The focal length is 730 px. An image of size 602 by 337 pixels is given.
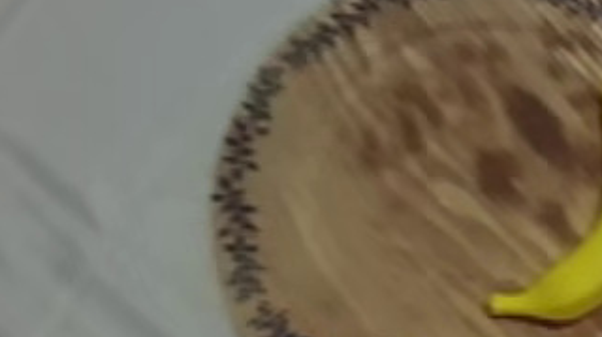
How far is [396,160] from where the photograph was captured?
1.484 feet

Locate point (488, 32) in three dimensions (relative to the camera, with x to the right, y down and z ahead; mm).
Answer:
(122, -89, 462)

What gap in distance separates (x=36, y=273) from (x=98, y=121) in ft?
0.406

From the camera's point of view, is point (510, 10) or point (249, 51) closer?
point (510, 10)

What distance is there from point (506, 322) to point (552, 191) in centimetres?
8.4

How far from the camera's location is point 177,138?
51.4cm

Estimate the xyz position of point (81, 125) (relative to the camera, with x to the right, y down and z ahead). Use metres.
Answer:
(-0.168, -0.033, 0.542)

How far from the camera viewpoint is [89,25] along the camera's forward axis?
1.803 feet

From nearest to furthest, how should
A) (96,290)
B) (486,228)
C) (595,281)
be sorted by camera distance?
(595,281)
(486,228)
(96,290)

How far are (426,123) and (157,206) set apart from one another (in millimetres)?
192

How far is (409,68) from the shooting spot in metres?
0.472

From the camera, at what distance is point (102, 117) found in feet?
1.768

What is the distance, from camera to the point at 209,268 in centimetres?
47.2

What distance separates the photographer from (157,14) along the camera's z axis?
0.555m

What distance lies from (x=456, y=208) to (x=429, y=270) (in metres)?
0.041

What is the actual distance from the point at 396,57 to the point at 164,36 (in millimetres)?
184

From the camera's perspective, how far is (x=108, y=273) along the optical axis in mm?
495

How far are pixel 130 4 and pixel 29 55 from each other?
0.090 m

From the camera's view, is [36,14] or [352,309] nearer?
[352,309]

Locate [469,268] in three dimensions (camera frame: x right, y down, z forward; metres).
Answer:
(0.099, 0.059, 0.418)

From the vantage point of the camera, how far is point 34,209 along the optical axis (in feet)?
1.732

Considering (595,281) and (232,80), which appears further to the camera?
(232,80)

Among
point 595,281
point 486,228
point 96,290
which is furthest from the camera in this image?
point 96,290
